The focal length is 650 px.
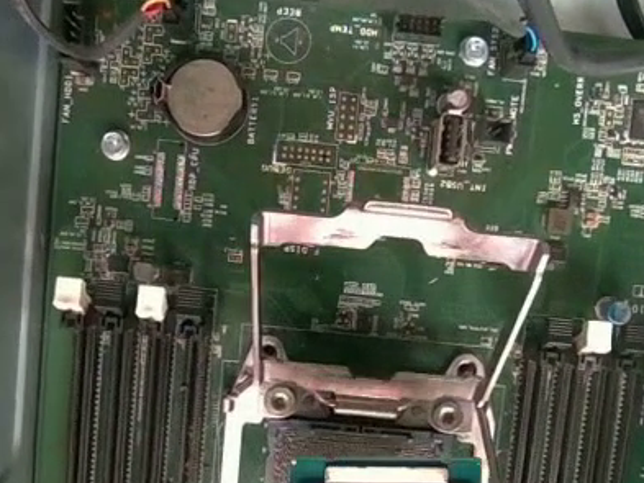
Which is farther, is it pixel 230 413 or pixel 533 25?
pixel 230 413

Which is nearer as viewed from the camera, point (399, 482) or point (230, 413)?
point (399, 482)

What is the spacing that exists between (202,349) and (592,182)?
0.392ft

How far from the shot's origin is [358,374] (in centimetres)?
18.2

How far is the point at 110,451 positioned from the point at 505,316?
4.65 inches

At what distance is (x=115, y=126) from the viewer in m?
0.184

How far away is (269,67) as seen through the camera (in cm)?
18.4

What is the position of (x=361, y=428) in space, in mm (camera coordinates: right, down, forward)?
(11, 52, 175)

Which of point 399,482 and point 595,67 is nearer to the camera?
point 399,482

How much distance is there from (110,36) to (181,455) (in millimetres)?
112

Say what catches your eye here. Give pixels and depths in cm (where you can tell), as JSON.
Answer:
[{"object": "motherboard", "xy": [318, 117], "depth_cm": 18.3}, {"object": "open socket", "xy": [349, 447]}]

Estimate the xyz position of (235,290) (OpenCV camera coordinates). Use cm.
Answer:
(-2.4, 1.4, 18.3)

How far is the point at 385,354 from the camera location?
7.17 inches

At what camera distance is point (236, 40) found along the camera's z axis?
7.24 inches

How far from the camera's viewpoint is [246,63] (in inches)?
7.24

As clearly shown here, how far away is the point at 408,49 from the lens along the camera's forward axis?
0.184 m

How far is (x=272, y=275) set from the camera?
0.183 meters

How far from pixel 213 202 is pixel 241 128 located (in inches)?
0.86
